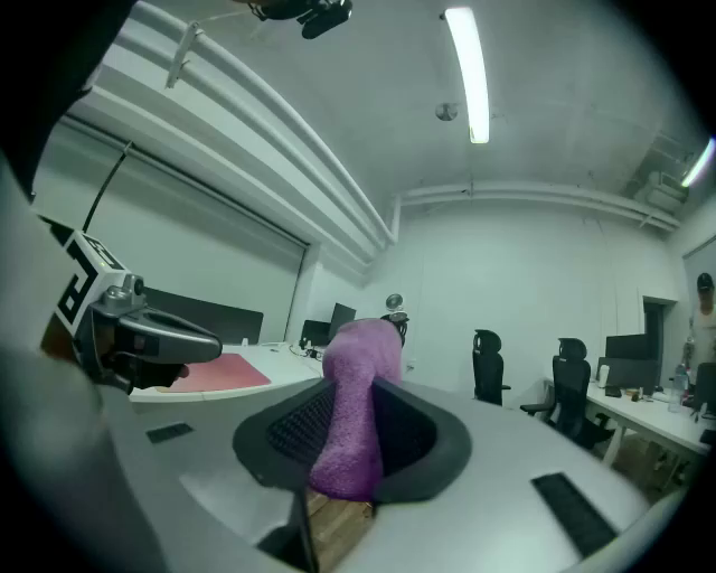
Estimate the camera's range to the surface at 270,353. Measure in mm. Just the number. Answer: 1021
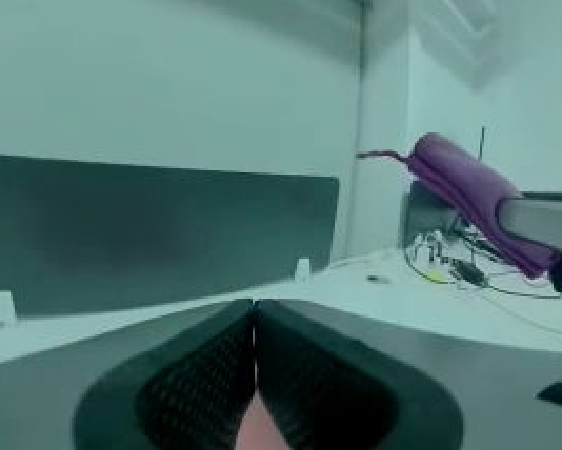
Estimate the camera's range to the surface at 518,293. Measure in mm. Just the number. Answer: 755
